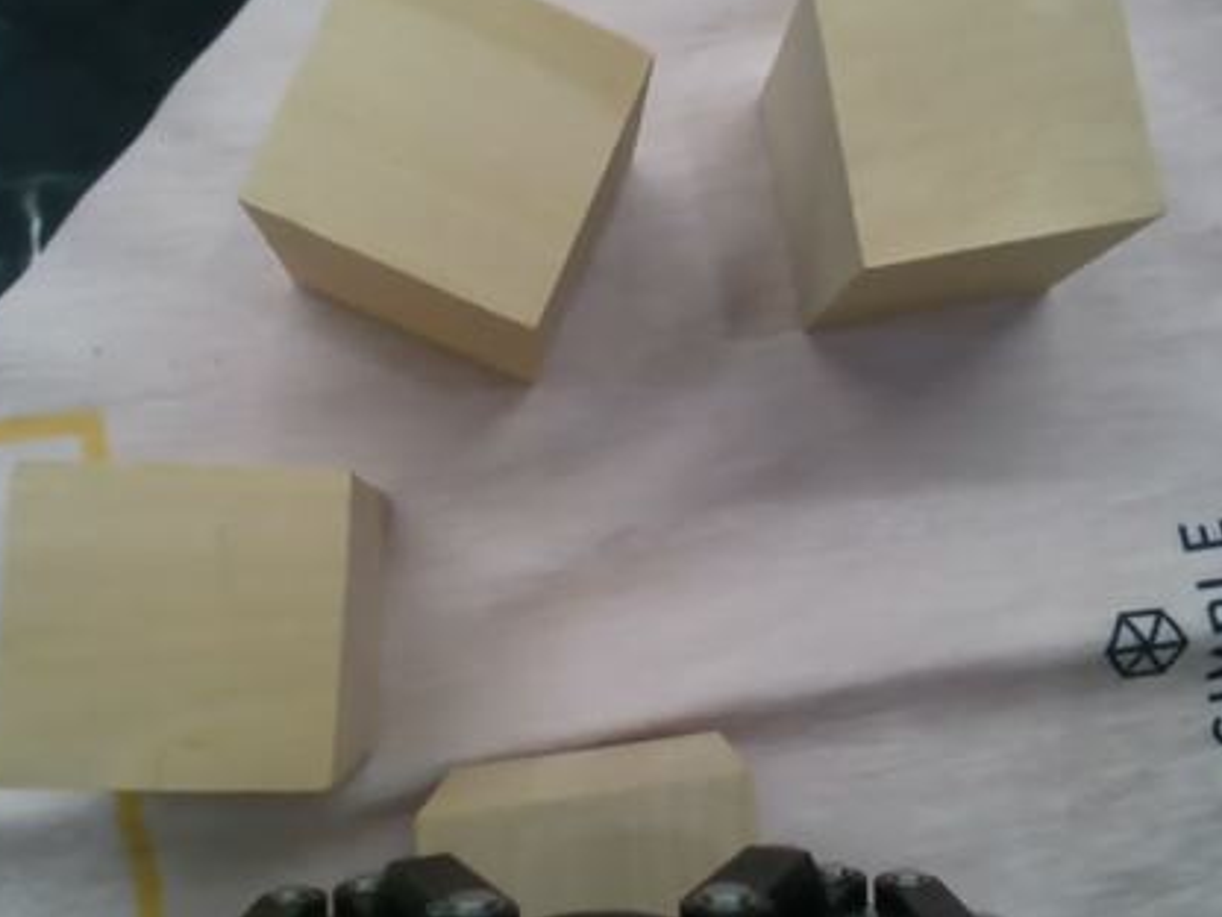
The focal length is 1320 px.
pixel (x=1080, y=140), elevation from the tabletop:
5.9cm.
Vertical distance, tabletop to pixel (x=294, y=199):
5.8cm.
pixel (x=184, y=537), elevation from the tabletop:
5.7cm.
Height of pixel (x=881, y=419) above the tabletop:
0.0cm.
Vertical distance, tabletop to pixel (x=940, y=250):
5.8cm.
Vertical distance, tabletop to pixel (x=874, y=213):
5.8cm.
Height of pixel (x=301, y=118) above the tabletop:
5.8cm.
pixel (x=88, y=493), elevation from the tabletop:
5.7cm.
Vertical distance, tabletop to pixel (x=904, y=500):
0.0cm.
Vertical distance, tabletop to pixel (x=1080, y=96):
5.9cm.
